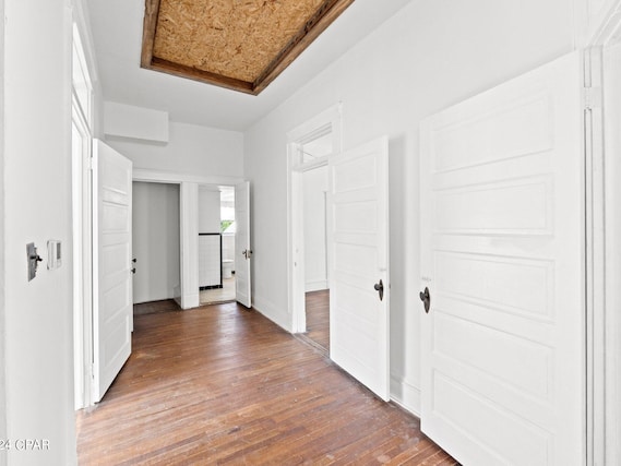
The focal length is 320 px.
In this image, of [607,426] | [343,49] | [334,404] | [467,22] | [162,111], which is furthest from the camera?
[162,111]

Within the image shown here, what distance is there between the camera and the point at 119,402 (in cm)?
243

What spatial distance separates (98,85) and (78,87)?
1.07m

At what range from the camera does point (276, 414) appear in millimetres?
2226

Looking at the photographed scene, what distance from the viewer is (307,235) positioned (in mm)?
6455

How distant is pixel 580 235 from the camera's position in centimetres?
122

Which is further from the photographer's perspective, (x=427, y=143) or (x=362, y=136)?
(x=362, y=136)

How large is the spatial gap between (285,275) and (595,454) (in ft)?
10.6

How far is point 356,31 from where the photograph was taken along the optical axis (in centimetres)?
255

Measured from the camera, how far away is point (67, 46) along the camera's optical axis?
150cm

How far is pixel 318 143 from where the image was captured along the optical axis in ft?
18.0

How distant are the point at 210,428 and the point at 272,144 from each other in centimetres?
343

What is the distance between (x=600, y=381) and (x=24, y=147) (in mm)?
2108

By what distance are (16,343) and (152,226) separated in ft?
16.8

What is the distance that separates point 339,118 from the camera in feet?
9.79

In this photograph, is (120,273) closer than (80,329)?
No

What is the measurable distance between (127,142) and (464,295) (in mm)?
4649

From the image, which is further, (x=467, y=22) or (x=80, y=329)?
(x=80, y=329)

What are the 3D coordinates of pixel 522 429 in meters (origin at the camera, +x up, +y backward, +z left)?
(-0.90, -1.41, -0.97)

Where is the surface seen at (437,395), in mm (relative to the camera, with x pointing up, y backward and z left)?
(-967, -1862, -755)

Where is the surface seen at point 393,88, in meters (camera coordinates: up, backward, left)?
(1.08, -2.37, -0.63)

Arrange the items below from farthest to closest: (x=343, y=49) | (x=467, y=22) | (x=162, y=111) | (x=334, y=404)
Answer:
(x=162, y=111) > (x=343, y=49) > (x=334, y=404) > (x=467, y=22)

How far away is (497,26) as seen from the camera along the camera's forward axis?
1.68 m
